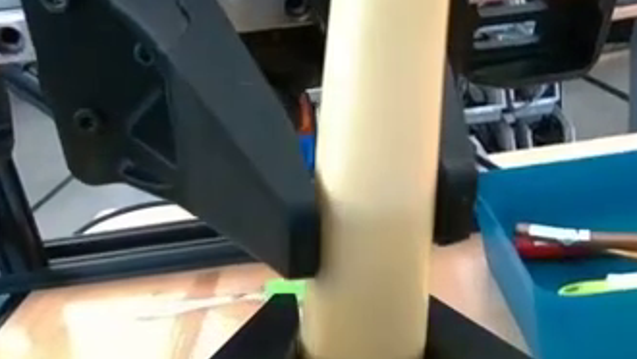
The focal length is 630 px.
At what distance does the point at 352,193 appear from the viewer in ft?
0.241

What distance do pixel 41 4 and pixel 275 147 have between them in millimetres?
62

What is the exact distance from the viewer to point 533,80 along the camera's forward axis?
171 mm

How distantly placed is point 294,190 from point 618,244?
0.409 meters

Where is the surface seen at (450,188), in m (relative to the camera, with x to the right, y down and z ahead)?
(0.016, 0.001, 0.075)

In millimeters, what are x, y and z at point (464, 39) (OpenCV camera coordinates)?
(37, -35, 163)

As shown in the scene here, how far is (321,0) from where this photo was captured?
0.139 meters

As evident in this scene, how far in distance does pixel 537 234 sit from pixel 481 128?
1731mm

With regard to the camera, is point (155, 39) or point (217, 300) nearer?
point (155, 39)

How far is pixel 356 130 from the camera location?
72 millimetres

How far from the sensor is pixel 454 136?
0.078 meters

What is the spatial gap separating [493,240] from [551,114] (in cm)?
183.3

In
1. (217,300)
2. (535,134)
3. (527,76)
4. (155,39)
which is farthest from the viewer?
(535,134)

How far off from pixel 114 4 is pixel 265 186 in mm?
45

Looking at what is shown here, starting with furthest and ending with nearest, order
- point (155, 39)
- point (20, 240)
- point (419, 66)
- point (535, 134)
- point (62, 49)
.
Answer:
point (535, 134), point (20, 240), point (62, 49), point (155, 39), point (419, 66)

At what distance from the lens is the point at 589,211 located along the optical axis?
18.96 inches

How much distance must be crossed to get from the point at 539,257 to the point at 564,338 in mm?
141

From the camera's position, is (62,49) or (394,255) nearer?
(394,255)

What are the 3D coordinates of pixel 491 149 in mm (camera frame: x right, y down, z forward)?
(586, -99, 2175)

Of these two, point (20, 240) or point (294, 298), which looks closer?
point (294, 298)

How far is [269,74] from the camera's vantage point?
0.150 meters

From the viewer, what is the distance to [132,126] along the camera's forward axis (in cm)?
12.5

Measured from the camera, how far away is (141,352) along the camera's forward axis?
43.7 centimetres
